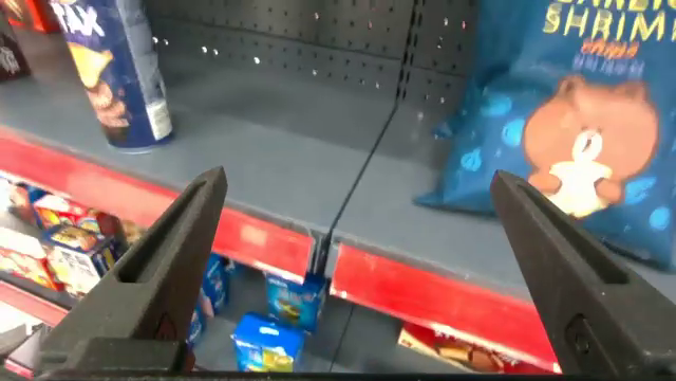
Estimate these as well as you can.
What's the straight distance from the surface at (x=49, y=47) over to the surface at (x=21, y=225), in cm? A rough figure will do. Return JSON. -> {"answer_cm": 46}
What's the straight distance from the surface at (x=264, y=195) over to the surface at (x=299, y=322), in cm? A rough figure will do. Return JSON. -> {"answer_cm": 40}
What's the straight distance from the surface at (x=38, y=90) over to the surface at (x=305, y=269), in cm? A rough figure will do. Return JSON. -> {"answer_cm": 42}
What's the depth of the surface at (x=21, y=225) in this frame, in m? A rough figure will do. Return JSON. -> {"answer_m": 0.76}
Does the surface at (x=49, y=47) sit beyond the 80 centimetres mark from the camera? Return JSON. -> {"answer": false}
